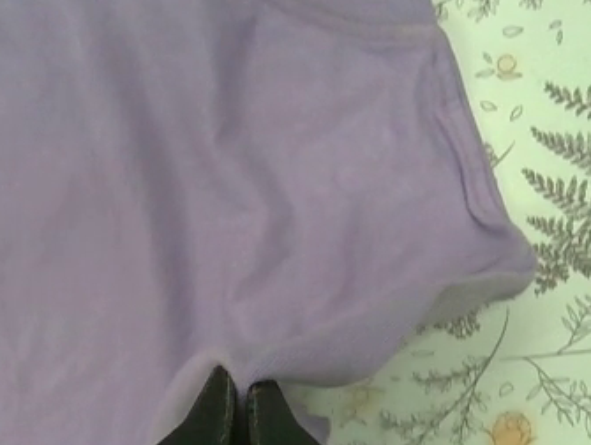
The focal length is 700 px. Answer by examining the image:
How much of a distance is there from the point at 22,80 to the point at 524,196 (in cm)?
23.4

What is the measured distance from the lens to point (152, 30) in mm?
322

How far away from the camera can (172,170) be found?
12.49 inches

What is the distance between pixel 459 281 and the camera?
0.291m

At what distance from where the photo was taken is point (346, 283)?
1.008ft

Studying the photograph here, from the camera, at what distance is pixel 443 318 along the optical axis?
305mm

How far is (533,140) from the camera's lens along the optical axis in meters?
0.310

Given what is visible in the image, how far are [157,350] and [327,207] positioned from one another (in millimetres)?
101

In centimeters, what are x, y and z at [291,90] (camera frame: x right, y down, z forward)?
(-0.2, -5.8, 31.7)

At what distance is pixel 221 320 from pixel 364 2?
154 millimetres

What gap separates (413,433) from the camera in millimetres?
304

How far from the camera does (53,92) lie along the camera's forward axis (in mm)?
323

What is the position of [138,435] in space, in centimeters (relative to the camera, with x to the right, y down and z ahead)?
(-7.3, 9.8, 31.0)

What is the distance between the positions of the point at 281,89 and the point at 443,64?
0.233 feet

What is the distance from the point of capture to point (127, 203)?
31.7 cm

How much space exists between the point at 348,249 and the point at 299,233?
0.023m

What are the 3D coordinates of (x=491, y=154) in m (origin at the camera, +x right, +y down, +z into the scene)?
(0.084, -0.029, 0.310)

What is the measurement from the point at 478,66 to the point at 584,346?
0.130 m
